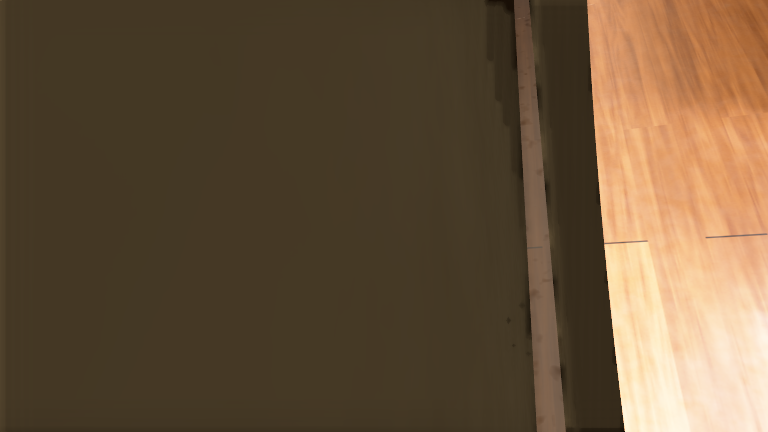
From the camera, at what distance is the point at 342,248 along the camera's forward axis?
0.487 ft

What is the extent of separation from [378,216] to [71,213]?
0.407ft

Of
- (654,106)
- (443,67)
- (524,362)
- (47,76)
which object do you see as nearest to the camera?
(47,76)

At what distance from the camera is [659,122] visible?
1.503 meters

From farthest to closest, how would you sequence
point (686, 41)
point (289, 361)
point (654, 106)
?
point (686, 41) > point (654, 106) > point (289, 361)

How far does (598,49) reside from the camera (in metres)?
1.773

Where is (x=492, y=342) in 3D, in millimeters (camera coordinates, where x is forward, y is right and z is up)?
(474, 103, -120)

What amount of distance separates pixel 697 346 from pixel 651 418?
198mm

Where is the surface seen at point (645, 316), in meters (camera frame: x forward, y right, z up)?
(1.179, 0.615, -0.236)

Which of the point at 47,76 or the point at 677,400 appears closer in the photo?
the point at 47,76

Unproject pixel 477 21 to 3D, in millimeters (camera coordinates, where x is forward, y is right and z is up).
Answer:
(582, 109, 226)

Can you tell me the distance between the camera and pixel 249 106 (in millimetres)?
107

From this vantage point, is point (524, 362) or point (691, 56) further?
point (691, 56)

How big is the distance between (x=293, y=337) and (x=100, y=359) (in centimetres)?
5.3

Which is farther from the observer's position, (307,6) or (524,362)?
(524,362)

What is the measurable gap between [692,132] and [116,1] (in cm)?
167.2

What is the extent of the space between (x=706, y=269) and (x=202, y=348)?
138.0cm

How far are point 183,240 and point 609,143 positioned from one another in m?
1.612

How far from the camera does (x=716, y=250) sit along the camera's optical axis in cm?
122.2

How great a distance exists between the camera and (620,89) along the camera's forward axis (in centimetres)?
162.9

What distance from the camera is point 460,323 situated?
0.323 m

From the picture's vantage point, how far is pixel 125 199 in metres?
0.073

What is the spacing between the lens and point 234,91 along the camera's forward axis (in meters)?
0.102
